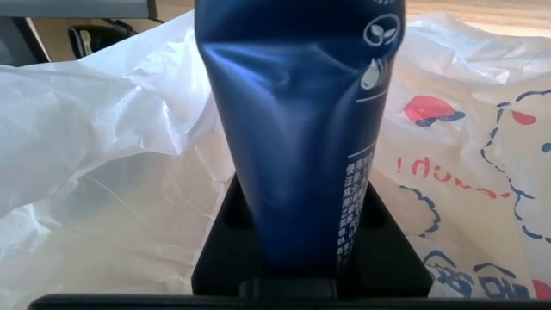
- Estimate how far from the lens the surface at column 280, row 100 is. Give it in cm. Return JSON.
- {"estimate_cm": 5.0}
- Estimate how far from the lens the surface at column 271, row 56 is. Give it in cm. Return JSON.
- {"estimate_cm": 4.9}
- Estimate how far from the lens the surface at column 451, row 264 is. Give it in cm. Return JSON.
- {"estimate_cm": 15.5}
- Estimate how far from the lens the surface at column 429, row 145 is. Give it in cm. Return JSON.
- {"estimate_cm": 16.6}
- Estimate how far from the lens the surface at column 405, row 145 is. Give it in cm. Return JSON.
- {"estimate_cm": 17.5}
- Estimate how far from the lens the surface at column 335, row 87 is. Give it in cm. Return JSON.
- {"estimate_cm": 4.9}
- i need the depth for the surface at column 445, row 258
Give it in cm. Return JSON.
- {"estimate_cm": 15.9}
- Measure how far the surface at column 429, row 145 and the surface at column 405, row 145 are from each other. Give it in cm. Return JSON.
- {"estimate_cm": 1.3}
